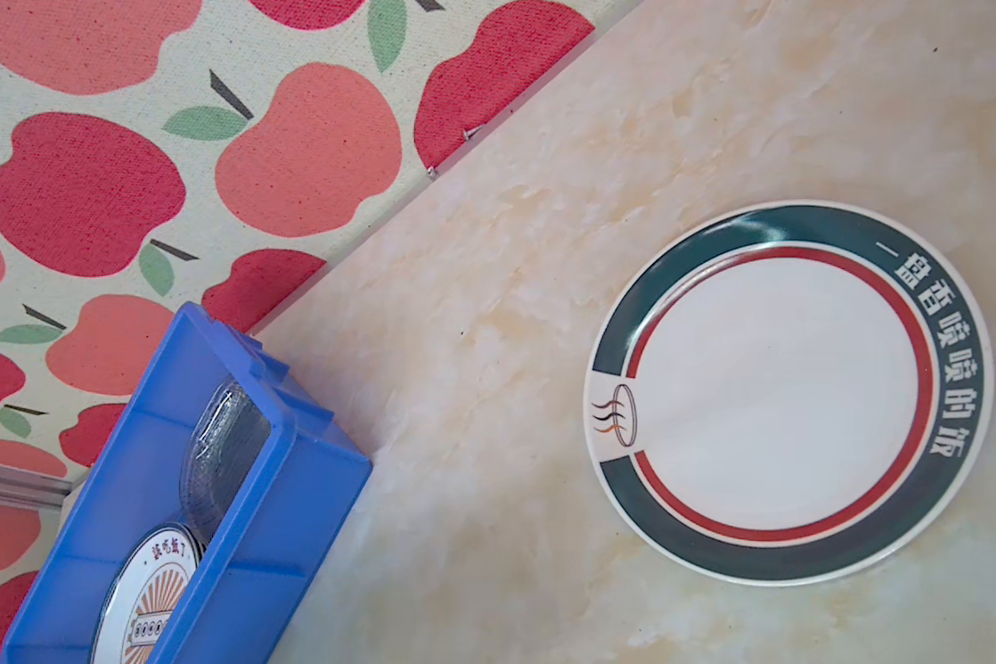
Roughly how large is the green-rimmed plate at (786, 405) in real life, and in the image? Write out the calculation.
True size ≈ 17.6 cm
Opposite edges: (700, 570), (877, 216)
Size in pixels = √((877 - 700)² + (570 - 216)²) = 396 px
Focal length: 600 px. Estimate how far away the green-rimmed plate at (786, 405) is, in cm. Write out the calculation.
Distance from the camera = focal length · true size / size in pixels = 600 · 17.6 / 396 = 26.7 cm
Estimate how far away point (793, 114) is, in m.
0.341
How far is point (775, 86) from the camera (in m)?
0.354
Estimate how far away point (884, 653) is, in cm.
24.2
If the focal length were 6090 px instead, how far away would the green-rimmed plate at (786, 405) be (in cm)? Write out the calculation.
Distance from the camera = focal length · true size / size in pixels = 6090 · 17.6 / 396 = 270.7 cm
